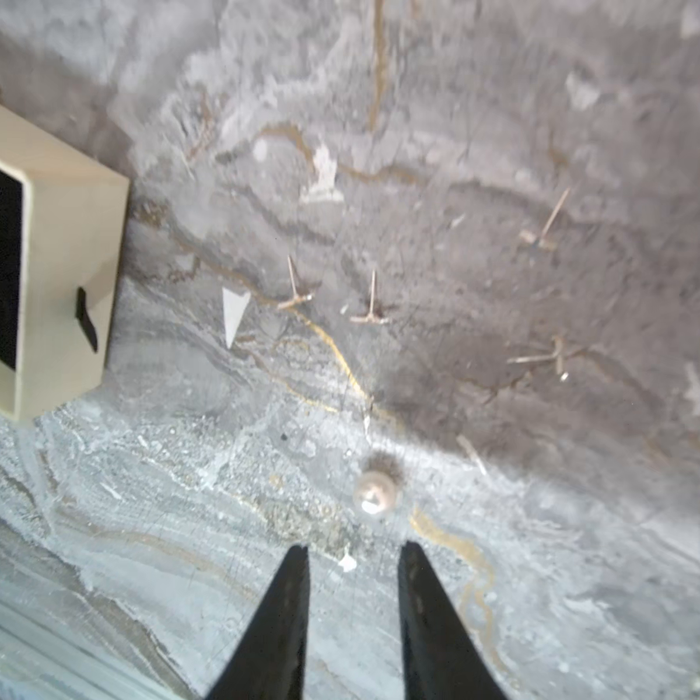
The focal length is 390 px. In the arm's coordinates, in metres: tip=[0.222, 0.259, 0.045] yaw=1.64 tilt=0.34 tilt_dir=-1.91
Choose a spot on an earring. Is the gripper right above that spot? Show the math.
Earring: pixel (375, 491)
Going straight down, the gripper lands at: (393, 478)
Offset right in the image ≈ -0.005 m
Offset up in the image ≈ -0.006 m
Image right, in the arm's axes = (cos(yaw), sin(yaw)) = (cos(1.64), sin(1.64)) = (-0.069, 0.998)
Image up, in the arm's axes = (-sin(yaw), cos(yaw)) = (-0.998, -0.069)
Move = offset right * image right + offset up * image up = -0.005 * (-0.069, 0.998) + (-0.006) * (-0.998, -0.069) = (0.006, -0.005) m
Goal = tip + move = (0.222, 0.259) + (0.006, -0.005) = (0.228, 0.254) m
Length of the move = sqrt(0.006^2 + (-0.005)^2) = 0.008 m
Lined up (within 0.02 m)? 0.008 < 0.02, so yes
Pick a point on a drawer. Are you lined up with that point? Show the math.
Drawer: pixel (69, 272)
Going straight down, the gripper lands at: (393, 478)
Offset right in the image ≈ -0.092 m
Offset up in the image ≈ 0.060 m
Image right, in the arm's axes = (cos(yaw), sin(yaw)) = (cos(1.64), sin(1.64)) = (-0.069, 0.998)
Image up, in the arm's axes = (-sin(yaw), cos(yaw)) = (-0.998, -0.069)
Move = offset right * image right + offset up * image up = -0.092 * (-0.069, 0.998) + 0.060 * (-0.998, -0.069) = (-0.054, -0.096) m
Goal = tip + move = (0.222, 0.259) + (-0.054, -0.096) = (0.168, 0.163) m
Length of the move = sqrt((-0.054)^2 + (-0.096)^2) = 0.110 m
Lined up (within 0.02 m)? 0.110 >= 0.02, so no
